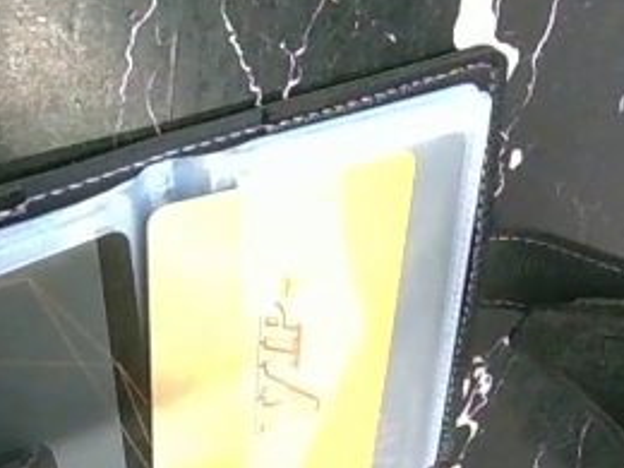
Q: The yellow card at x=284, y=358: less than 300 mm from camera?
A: Yes.
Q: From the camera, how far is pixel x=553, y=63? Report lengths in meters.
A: Maybe 0.204 m.
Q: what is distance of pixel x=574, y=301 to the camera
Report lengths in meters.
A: The depth is 0.214 m.
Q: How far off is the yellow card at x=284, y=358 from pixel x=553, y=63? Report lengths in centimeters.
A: It comes to 8.6 cm.
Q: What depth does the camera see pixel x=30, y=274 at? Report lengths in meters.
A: Approximately 0.136 m.
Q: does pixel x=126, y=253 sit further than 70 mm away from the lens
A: Yes.
